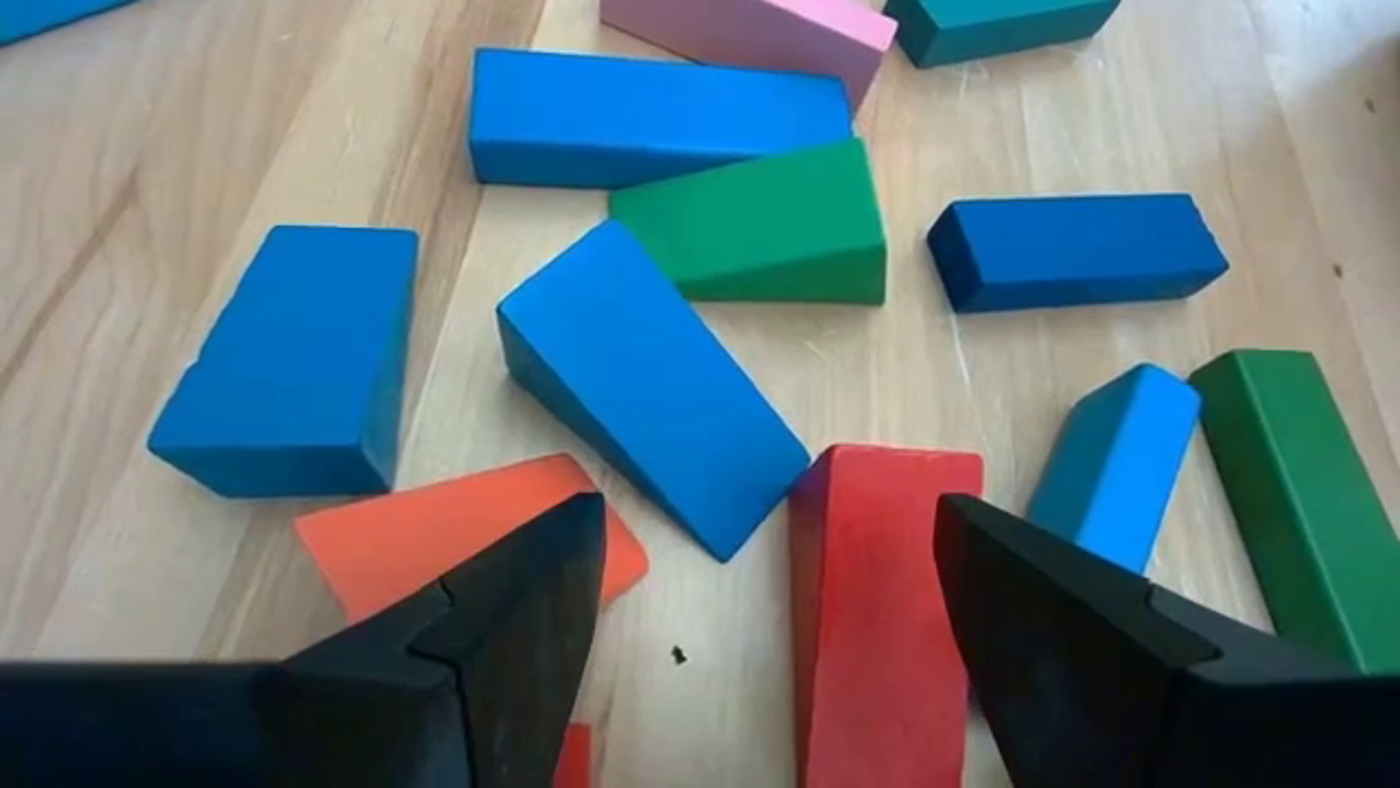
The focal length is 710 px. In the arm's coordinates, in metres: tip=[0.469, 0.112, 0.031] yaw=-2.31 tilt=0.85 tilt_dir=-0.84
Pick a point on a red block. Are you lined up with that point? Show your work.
Red block: pixel (880, 603)
Going straight down, the gripper lands at: (740, 566)
Offset right in the picture ≈ 0.022 m
Offset up in the picture ≈ -0.010 m
Picture right, in the arm's axes = (cos(yaw), sin(yaw)) = (cos(-2.31), sin(-2.31)) = (-0.674, -0.739)
Picture up, in the arm's axes = (-sin(yaw), cos(yaw)) = (0.739, -0.674)
Move = offset right * picture right + offset up * picture up = 0.022 * (-0.674, -0.739) + (-0.010) * (0.739, -0.674) = (-0.022, -0.010) m
Goal = tip + move = (0.469, 0.112) + (-0.022, -0.010) = (0.447, 0.102) m
Length of the move = sqrt((-0.022)^2 + (-0.010)^2) = 0.024 m
Lined up (within 0.02 m)? 0.024 >= 0.02, so no
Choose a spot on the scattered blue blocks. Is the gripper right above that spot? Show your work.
Scattered blue blocks: pixel (646, 384)
Going straight down, the gripper lands at: (740, 566)
Offset right in the picture ≈ -0.020 m
Offset up in the picture ≈ 0.029 m
Picture right, in the arm's axes = (cos(yaw), sin(yaw)) = (cos(-2.31), sin(-2.31)) = (-0.674, -0.739)
Picture up, in the arm's axes = (-sin(yaw), cos(yaw)) = (0.739, -0.674)
Move = offset right * picture right + offset up * picture up = -0.020 * (-0.674, -0.739) + 0.029 * (0.739, -0.674) = (0.035, -0.005) m
Goal = tip + move = (0.469, 0.112) + (0.035, -0.005) = (0.504, 0.107) m
Length of the move = sqrt(0.035^2 + (-0.005)^2) = 0.035 m
Lined up (within 0.02 m)? 0.035 >= 0.02, so no
